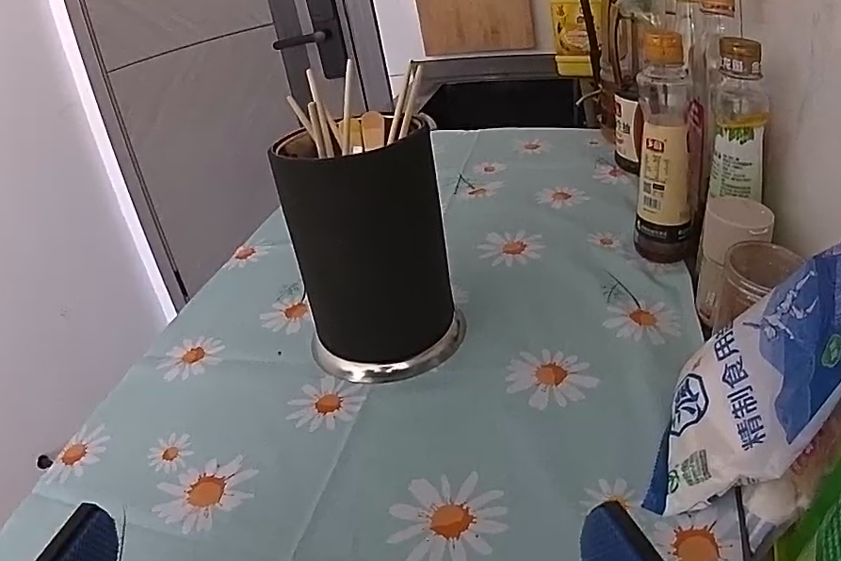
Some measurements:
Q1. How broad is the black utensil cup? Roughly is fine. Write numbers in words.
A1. ninety-nine millimetres

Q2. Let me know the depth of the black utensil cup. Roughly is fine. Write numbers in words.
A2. three hundred forty-six millimetres

